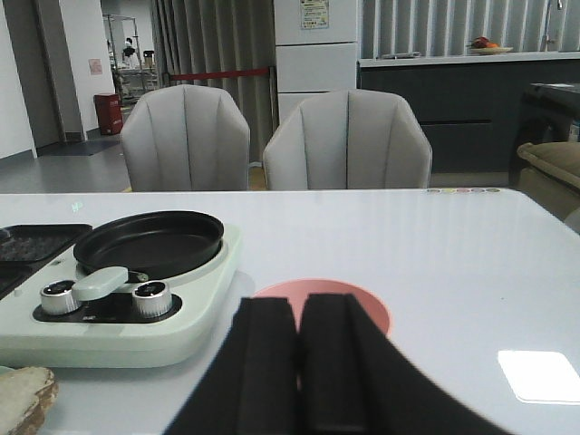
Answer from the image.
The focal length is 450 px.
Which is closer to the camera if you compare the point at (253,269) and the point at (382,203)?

The point at (253,269).

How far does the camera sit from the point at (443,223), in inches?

28.4 inches.

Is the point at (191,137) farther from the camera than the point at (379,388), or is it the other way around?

The point at (191,137).

